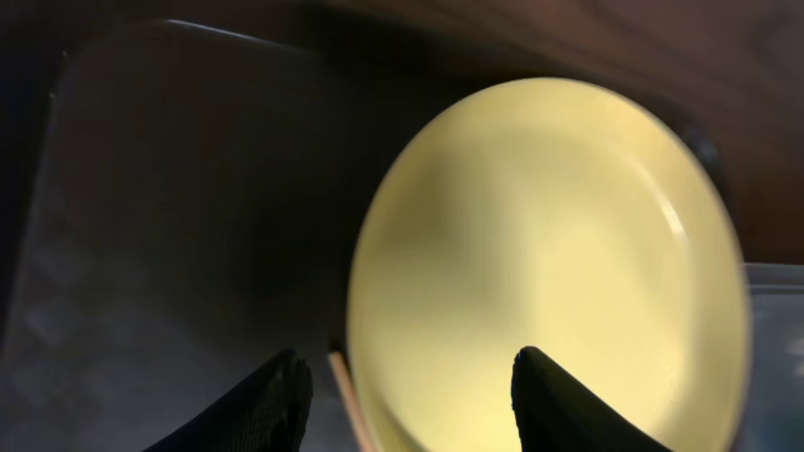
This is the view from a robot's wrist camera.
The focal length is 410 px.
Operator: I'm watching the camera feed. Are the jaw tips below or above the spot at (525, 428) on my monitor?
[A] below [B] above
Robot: [B]
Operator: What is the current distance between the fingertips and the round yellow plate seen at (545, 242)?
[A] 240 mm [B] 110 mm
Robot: [B]
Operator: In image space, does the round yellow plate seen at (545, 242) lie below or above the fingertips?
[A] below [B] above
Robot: [B]
